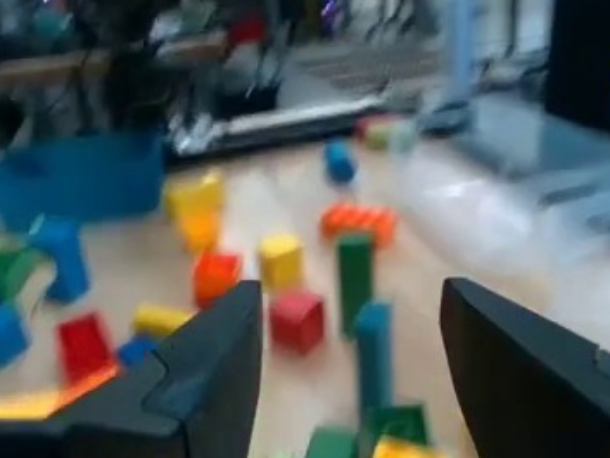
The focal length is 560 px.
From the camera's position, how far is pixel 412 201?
23.10 inches

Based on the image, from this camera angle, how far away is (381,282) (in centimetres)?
45.2

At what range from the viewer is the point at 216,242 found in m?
0.544

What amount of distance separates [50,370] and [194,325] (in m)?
0.355

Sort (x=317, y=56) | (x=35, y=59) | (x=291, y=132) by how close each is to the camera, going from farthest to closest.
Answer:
1. (x=317, y=56)
2. (x=35, y=59)
3. (x=291, y=132)

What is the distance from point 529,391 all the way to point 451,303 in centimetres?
2.7

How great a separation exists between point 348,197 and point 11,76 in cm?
194.0

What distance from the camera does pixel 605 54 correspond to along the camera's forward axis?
2.066 meters

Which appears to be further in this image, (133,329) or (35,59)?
(35,59)

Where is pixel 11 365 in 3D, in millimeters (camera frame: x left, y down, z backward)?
(210, 98, -398)

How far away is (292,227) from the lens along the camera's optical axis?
1.834ft

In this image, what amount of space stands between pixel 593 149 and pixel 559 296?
0.479 feet

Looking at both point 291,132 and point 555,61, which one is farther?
point 555,61

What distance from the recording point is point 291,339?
1.254ft

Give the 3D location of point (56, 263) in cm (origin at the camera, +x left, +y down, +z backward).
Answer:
(20.4, 2.8, -45.5)

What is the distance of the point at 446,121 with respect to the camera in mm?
728

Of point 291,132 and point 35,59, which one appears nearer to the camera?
point 291,132

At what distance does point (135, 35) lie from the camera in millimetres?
647

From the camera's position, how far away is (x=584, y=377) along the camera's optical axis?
0.067 metres

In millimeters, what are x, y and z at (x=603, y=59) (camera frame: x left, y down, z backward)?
(-1113, -631, -2077)

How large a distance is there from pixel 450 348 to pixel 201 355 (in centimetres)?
4.7

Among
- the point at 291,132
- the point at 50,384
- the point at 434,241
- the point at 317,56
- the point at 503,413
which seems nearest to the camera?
the point at 503,413

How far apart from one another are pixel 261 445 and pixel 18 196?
16.96 inches
